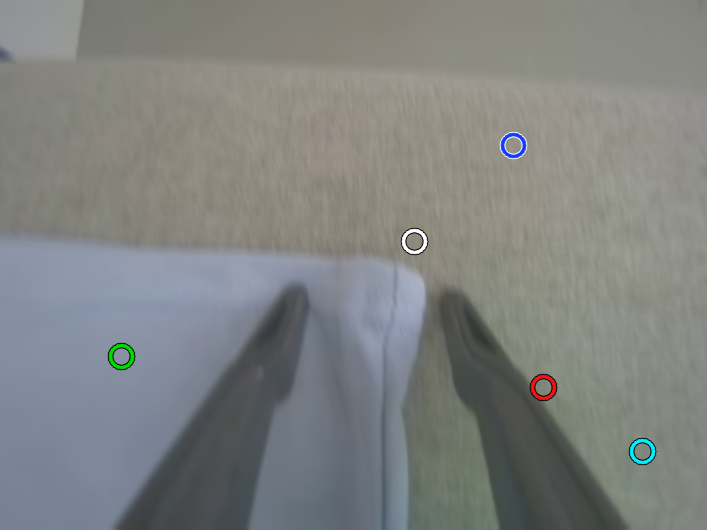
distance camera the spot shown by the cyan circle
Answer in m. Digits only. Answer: 0.110
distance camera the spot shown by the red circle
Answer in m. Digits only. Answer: 0.112
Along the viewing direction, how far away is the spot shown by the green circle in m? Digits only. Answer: 0.104
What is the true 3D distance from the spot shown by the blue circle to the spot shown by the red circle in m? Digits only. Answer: 0.082
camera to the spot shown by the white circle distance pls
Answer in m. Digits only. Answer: 0.123
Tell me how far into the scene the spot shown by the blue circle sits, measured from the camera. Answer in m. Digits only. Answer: 0.127
